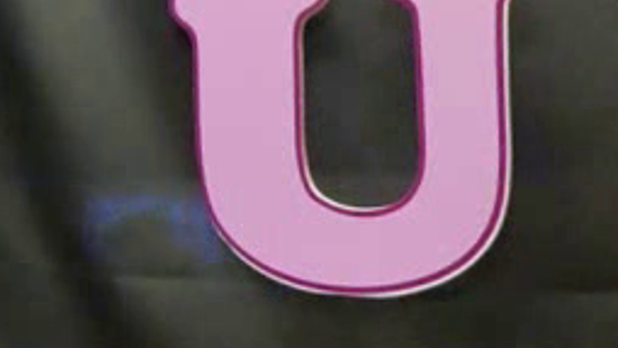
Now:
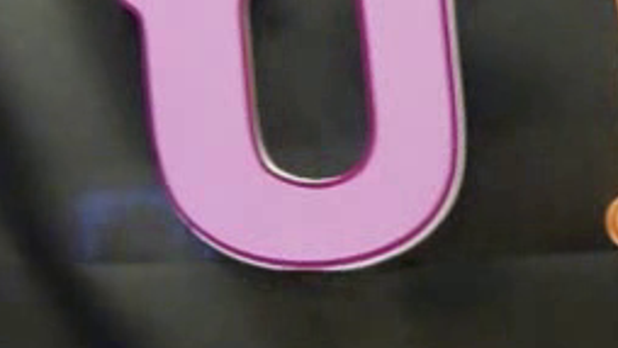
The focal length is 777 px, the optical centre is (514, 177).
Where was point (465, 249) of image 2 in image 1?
[502, 283]
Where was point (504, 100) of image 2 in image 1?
[550, 143]
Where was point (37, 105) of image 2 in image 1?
[82, 115]
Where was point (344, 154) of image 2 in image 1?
[390, 185]
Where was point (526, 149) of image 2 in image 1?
[569, 191]
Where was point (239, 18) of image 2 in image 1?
[293, 44]
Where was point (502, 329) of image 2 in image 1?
out of view
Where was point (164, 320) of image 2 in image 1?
[197, 335]
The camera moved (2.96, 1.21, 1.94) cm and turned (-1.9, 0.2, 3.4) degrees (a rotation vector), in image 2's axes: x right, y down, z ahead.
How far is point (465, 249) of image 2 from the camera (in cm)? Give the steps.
Match in image 1: (502, 283)
Lens distortion: too large to triangulate
Estimated depth ≈ 56.8 cm
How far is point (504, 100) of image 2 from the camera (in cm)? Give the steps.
Match in image 1: (550, 143)
Lens distortion: too large to triangulate
Estimated depth ≈ 56.4 cm
